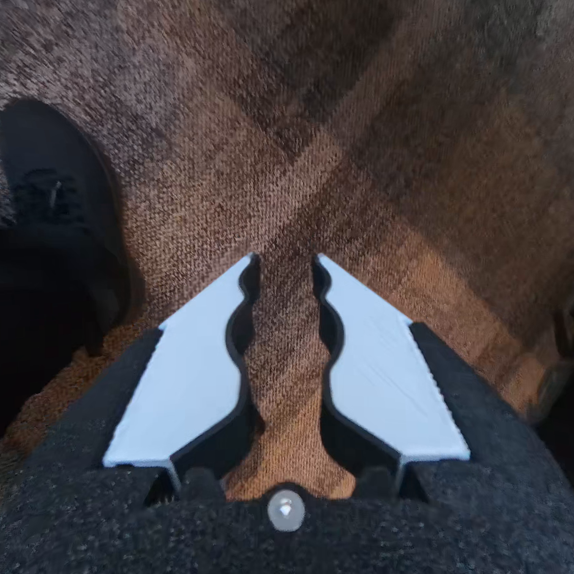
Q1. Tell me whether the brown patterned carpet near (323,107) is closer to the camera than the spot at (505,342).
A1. yes

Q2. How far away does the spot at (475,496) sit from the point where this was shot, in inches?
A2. approx. 2.2 in

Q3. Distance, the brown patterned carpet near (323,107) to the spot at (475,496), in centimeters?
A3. approx. 58.5 cm

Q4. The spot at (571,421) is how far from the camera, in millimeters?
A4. approx. 822 mm

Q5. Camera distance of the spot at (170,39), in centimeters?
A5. approx. 46.2 cm

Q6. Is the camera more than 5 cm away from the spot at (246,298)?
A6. yes

